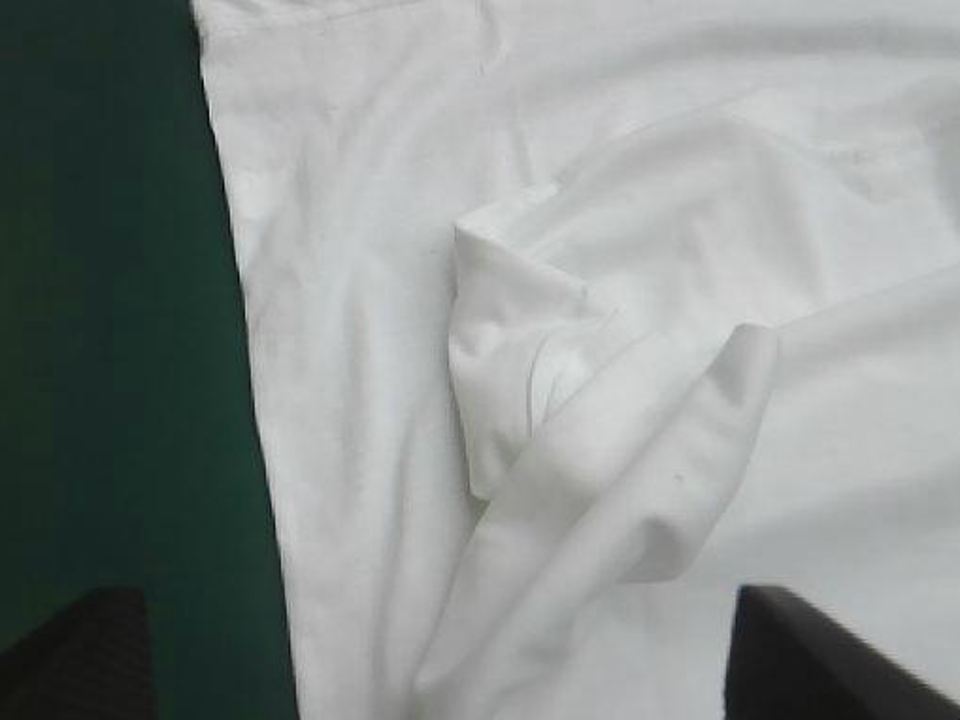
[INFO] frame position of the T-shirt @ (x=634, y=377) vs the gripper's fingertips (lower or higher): higher
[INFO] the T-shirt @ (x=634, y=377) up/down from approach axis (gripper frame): 32 millimetres down
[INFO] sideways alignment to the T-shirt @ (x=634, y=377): 67 millimetres to the right
